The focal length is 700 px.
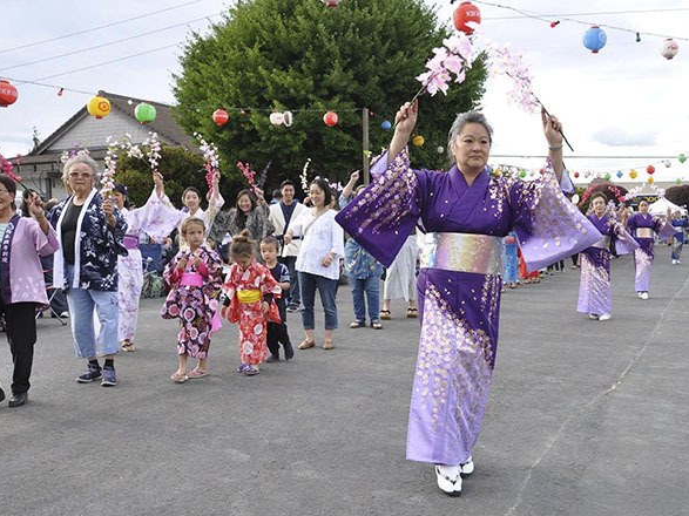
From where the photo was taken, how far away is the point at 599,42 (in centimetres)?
1069

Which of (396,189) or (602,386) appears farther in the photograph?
(602,386)

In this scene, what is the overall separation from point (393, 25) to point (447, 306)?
18.5 m

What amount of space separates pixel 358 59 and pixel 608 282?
1280 centimetres

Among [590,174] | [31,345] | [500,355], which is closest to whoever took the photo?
[31,345]

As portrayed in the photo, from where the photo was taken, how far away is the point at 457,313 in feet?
11.4

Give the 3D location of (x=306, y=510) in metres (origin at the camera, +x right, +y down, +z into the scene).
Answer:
(-0.17, 1.12, 3.11)

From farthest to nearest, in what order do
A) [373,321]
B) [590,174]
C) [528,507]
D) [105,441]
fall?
[590,174] → [373,321] → [105,441] → [528,507]

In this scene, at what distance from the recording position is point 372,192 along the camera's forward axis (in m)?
3.64

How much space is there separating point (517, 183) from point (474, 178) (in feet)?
0.82

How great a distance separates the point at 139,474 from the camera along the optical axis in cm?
359

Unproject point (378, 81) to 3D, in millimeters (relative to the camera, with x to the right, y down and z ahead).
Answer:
(993, -5154, 20520)

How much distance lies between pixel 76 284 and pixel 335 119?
1165 centimetres

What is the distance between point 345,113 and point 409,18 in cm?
351

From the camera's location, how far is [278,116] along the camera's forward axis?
15908 millimetres

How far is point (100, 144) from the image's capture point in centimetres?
3144

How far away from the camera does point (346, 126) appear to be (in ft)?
68.6

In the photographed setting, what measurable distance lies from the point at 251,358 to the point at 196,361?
739mm

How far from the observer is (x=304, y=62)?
20042mm

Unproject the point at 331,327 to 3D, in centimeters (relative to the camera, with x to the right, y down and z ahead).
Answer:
(-13, 71, 714)

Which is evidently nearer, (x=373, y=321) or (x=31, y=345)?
(x=31, y=345)

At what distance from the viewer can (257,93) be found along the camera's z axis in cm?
2063
